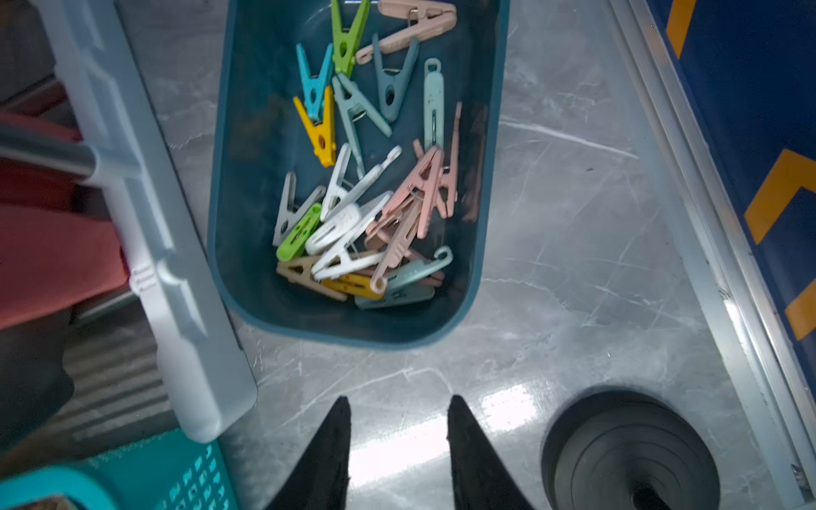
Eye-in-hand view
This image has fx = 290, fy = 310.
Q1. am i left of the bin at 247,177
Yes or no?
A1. no

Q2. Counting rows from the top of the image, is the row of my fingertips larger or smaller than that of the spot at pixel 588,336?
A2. larger

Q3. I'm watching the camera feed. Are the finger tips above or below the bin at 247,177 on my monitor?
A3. below

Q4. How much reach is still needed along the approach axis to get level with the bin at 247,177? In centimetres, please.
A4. around 13.1 cm

